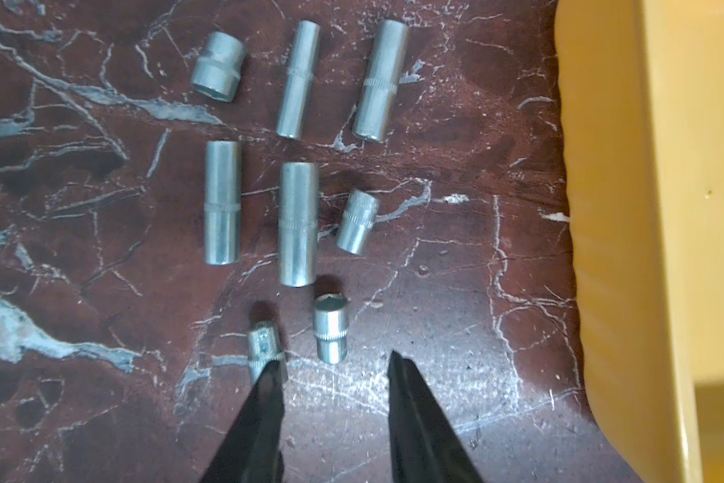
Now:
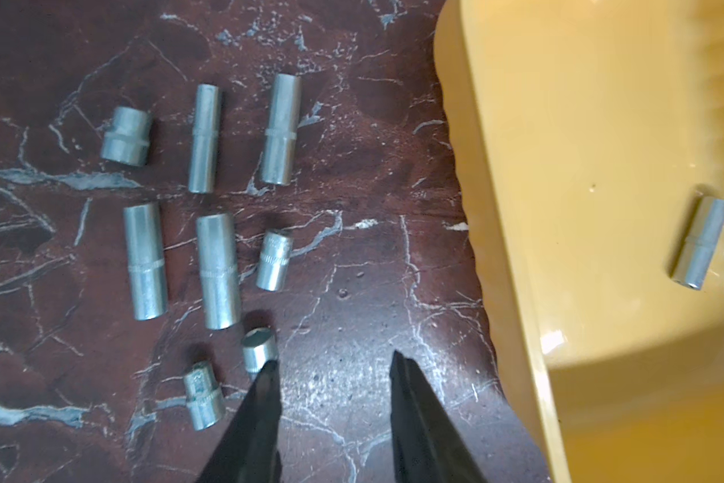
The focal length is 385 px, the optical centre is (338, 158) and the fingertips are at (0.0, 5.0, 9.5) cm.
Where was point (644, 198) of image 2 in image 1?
out of view
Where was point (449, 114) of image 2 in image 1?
[565, 90]
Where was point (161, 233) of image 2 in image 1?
[241, 176]
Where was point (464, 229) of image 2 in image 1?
[561, 219]
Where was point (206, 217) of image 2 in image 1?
[294, 163]
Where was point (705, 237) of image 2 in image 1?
out of view
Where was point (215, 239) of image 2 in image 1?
[301, 189]
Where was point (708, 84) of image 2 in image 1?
out of view
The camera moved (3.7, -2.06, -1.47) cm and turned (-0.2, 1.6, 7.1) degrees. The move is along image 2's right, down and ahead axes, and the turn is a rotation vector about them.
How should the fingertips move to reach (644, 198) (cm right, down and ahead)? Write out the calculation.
In image 1: out of view, so can't triangulate
Depth by eye ≈ 20.4 cm
Right of the camera = (x − centre x) × depth / focal length = (644 − 338) × 20.4 / 385 = 16.2 cm
Down from the camera = (y − centre y) × depth / focal length = (198 − 158) × 20.4 / 385 = 2.1 cm
From the fingertips = (right, down, depth) − fingertips = (16.2, 2.1, 20.4) − (0.0, 5.0, 9.5) = (16.2, -2.9, 10.9) cm
If I closed now, would that point be between the fingertips? no
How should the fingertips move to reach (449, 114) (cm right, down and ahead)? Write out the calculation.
In image 1: (565, 90)
Lens distortion: small
With the camera's turn undone = (565, 90) rotated by (0.2, -1.6, -7.1) degrees = (541, 63)
Disparity in x = 541 − 449 = 92 px
Pixels from centre = 541 − 338 = 203 px
Depth = (focal length × move right − pixels from centre × move ahead) / disparity = (385 × 3.7 − 203 × (-1.47)) / 92 = (1424.5 − (-298.41)) / 92 = 1722.91 / 92 = 18.7 cm
Right of the camera = (x − centre x) × depth / focal length = (449 − 338) × 18.7 / 385 = 5.4 cm
Down from the camera = (y − centre y) × depth / focal length = (114 − 158) × 18.7 / 385 = -2.1 cm
From the fingertips = (right, down, depth) − fingertips = (5.4, -2.1, 18.7) − (0.0, 5.0, 9.5) = (5.4, -7.1, 9.2) cm
If I closed now, would that point be between the fingertips? no
